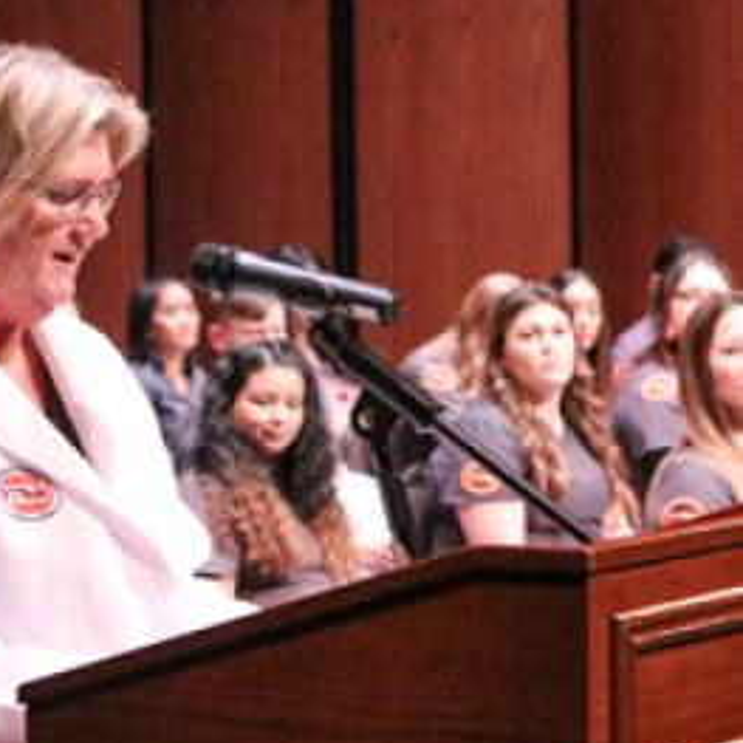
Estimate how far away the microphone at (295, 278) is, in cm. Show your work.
Opposite edges: (190, 262), (400, 304)
Real span across the view ≈ 22.7 cm
Apparent span = √((400 − 190)² + (304 − 262)²) = 214 px
Focal length ≈ 4850 px
Distance = focal length × real span ÷ apparent span = 4850 × 22.7 ÷ 214 = 514.5 cm
